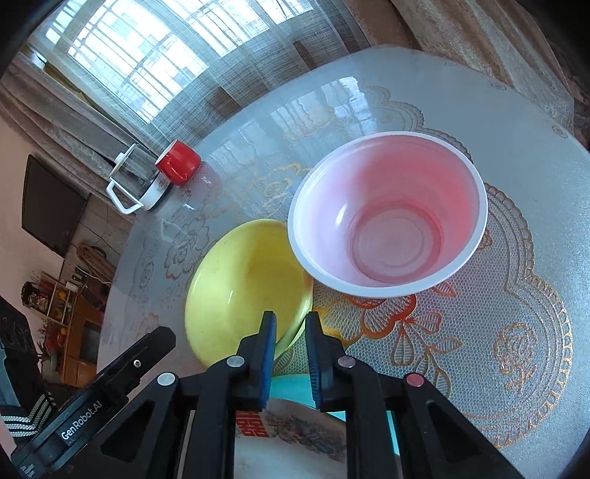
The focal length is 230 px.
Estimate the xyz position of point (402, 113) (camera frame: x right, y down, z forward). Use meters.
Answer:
(0.137, -0.174, 0.209)

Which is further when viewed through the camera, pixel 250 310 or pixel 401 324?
pixel 250 310

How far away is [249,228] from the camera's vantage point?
175mm

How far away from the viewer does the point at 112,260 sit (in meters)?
1.454

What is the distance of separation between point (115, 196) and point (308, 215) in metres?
0.563

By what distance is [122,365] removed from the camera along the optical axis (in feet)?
0.315

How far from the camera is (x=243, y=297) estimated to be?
18.0cm

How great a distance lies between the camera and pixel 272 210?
24.1 centimetres

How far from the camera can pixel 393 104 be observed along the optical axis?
226 millimetres

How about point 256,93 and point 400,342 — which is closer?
point 400,342

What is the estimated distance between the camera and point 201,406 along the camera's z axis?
53mm

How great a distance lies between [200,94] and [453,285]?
1.024 m

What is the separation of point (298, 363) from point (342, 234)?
98mm

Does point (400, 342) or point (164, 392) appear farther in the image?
point (400, 342)

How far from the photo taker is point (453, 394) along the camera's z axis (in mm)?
85

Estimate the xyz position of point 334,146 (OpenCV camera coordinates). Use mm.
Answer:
(53, -131, 240)

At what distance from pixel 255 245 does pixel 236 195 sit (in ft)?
0.502
